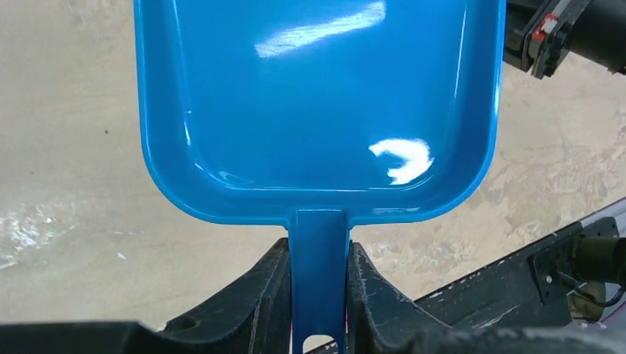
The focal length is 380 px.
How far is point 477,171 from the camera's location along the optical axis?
124 millimetres

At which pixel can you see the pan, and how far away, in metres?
(313,85), 0.138 metres

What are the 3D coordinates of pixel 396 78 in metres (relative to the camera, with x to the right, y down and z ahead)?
(0.030, -0.036, 0.136)

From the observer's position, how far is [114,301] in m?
0.319

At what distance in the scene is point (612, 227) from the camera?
0.554 meters

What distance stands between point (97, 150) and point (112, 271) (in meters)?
0.100

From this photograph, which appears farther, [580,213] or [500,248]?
[580,213]

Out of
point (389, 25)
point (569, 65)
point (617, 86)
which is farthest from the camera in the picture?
point (617, 86)

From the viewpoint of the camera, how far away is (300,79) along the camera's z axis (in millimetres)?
137

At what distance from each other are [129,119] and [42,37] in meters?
0.088

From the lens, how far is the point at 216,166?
0.143 m

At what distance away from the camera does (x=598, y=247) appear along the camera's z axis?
1.575 feet

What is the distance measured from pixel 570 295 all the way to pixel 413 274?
10.71 inches

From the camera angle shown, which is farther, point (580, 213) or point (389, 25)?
point (580, 213)

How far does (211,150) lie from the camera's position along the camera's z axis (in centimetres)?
14.3

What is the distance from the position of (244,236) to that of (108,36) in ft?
0.689

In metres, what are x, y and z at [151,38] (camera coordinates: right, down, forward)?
(-0.052, -0.045, 0.127)

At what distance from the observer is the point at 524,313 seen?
473 mm
